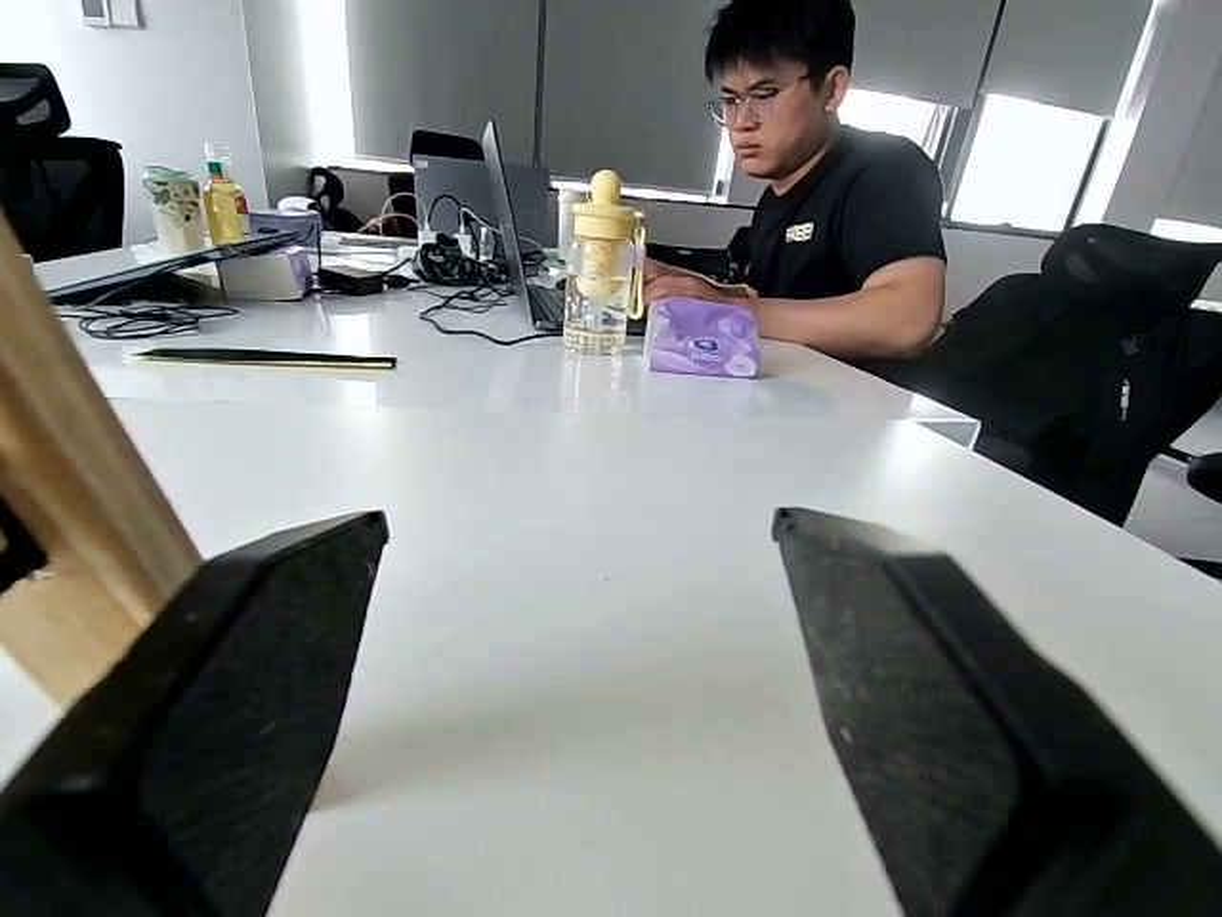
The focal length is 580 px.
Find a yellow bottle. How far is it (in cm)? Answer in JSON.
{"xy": [598, 264], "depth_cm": 62.4}
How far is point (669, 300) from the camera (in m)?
0.629
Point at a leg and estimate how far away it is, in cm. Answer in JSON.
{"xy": [69, 516], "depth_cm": 9.4}
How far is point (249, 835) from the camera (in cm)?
6.7
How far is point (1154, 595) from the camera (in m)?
0.296
